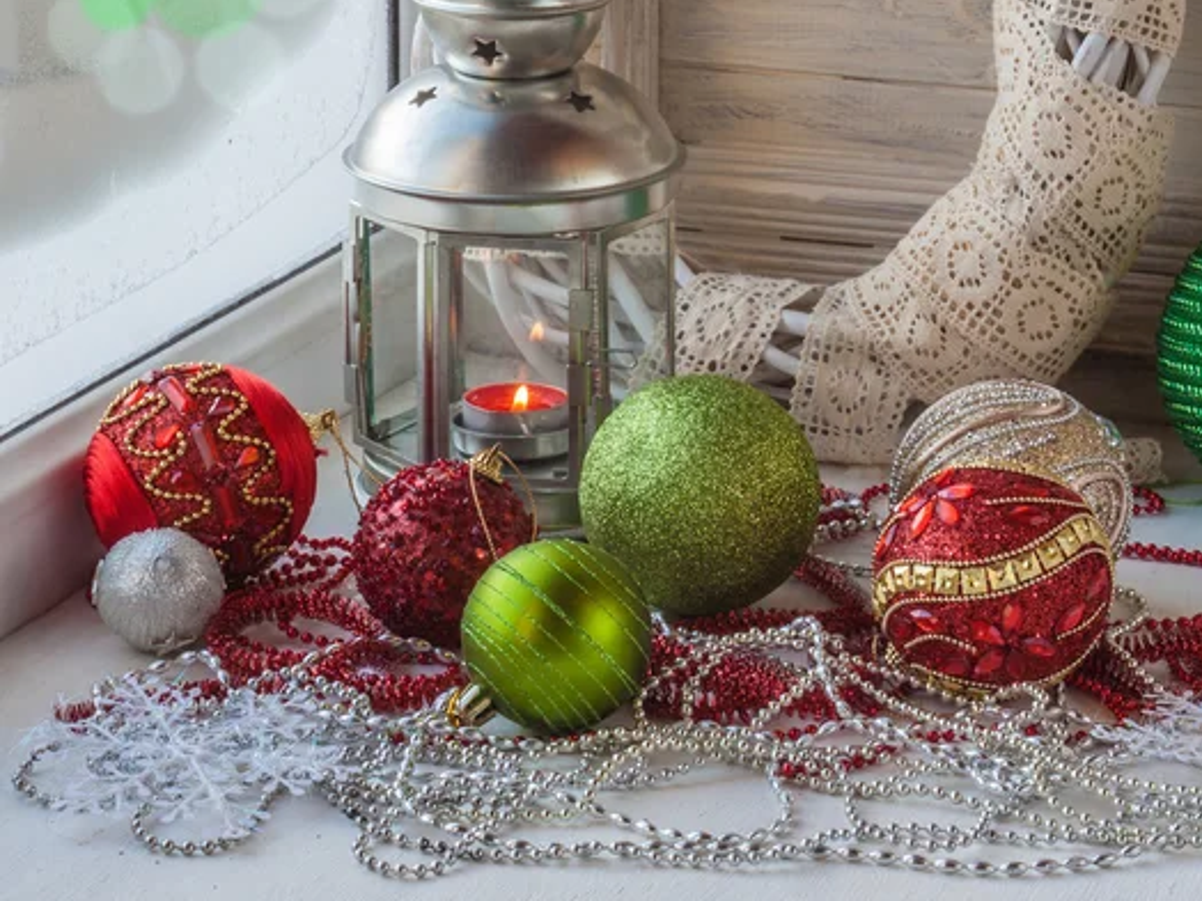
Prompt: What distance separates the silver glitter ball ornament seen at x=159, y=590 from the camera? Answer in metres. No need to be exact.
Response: 0.95 m or so.

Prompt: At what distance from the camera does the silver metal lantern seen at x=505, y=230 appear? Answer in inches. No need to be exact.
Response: It's roughly 40 in from the lens.

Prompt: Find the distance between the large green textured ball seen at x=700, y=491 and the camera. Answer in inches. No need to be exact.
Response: 38 in from the camera.

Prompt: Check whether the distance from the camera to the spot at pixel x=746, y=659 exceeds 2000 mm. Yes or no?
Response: No.

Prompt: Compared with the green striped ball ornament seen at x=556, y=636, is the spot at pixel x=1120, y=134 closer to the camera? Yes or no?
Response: No.

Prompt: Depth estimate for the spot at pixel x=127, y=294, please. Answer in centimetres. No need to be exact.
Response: Somewhere near 109 cm.

